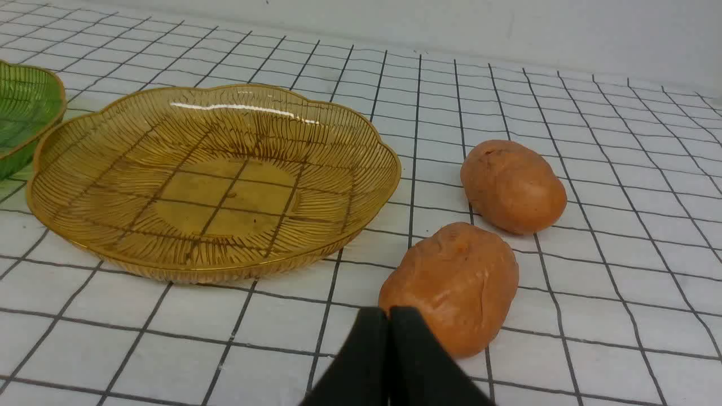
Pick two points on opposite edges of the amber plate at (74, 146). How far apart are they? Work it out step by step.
Physical size ≈ 24.0 cm
Edge pixels: (26, 191), (400, 177)
Size in the image = √((400 - 26)² + (191 - 177)²) = 374 px
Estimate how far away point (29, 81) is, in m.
0.46
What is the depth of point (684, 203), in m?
0.47
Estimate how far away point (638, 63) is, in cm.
72.4
